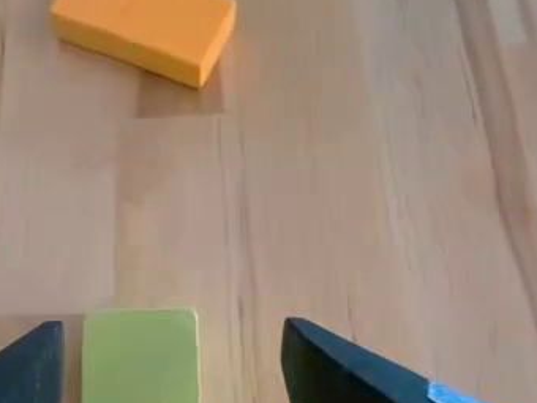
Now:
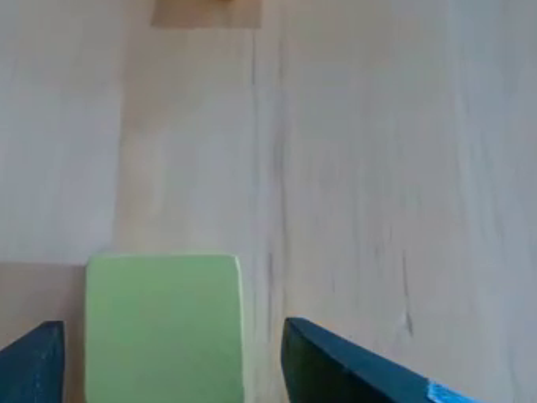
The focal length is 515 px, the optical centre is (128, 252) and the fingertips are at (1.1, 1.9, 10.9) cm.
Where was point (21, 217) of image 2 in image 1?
[39, 278]
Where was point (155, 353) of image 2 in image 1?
[143, 382]
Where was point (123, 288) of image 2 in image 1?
[113, 335]
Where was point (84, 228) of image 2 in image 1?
[89, 285]
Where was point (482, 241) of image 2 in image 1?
[411, 280]
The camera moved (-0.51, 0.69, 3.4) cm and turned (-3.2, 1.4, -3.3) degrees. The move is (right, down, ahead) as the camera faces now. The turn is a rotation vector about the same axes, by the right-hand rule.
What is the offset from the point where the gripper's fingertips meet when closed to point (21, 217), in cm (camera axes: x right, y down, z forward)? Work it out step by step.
Match in image 1: (39, 278)
Lens distortion: small
Without the rotation = (39, 278) rotated by (3.2, -1.4, 3.3) degrees = (26, 244)
Parallax in y = 244 − 217 = 27 px
Pixels from centre = 244 − 252 = -8 px
Depth = (focal length × move down − pixels from centre × move ahead) ÷ parallax = (515 × 0.69 − (-8) × 3.4) ÷ 27 = (355.35 − (-27.2)) ÷ 27 = 382.55 ÷ 27 = 14.2 cm
Right of the camera = (x − centre x) × depth ÷ focal length = (21 − 128) × 14.2 ÷ 515 = -3.0 cm
Down from the camera = (y − centre y) × depth ÷ focal length = (217 − 252) × 14.2 ÷ 515 = -1.0 cm
From the fingertips = (right, down, depth) − fingertips = (-3.0, -1.0, 14.2) − (1.1, 1.9, 10.9) = (-4.1, -2.9, 3.3) cm
Between the fingers? no
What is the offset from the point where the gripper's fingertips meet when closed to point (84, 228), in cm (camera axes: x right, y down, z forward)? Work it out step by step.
Match in image 1: (89, 285)
Lens distortion: small
Without the rotation = (89, 285) rotated by (3.2, -1.4, 3.3) degrees = (75, 254)
Parallax in y = 254 − 228 = 26 px
Pixels from centre = 254 − 252 = 2 px
Depth = (focal length × move down − pixels from centre × move ahead) ÷ parallax = (515 × 0.69 − 2 × 3.4) ÷ 26 = (355.35 − 6.8) ÷ 26 = 348.55 ÷ 26 = 13.4 cm
Right of the camera = (x − centre x) × depth ÷ focal length = (84 − 128) × 13.4 ÷ 515 = -1.1 cm
Down from the camera = (y − centre y) × depth ÷ focal length = (228 − 252) × 13.4 ÷ 515 = -0.6 cm
From the fingertips = (right, down, depth) − fingertips = (-1.1, -0.6, 13.4) − (1.1, 1.9, 10.9) = (-2.2, -2.5, 2.5) cm
Between the fingers? no
